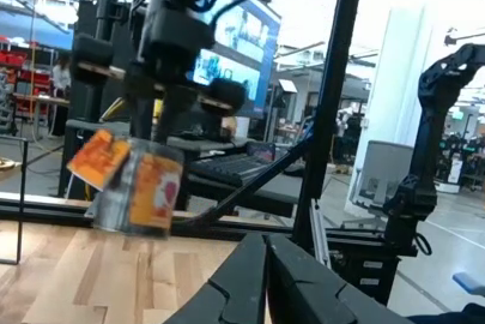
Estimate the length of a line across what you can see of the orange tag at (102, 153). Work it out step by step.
Physical size ≈ 4.4 cm
Opposite edges: (83, 179), (114, 139)
Size in pixels = √((114 − 83)² + (179 − 139)²) = 51 px
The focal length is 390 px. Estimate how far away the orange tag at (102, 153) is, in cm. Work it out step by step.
Depth = focal length × physical size ÷ size in pixels = 390 × 4.4 ÷ 51 = 33.6 cm
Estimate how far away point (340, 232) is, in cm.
79.9
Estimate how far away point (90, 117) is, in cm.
126.8
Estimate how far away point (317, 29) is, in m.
3.76
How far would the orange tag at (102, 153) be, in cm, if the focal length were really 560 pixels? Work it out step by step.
Depth = focal length × physical size ÷ size in pixels = 560 × 4.4 ÷ 51 = 48.3 cm
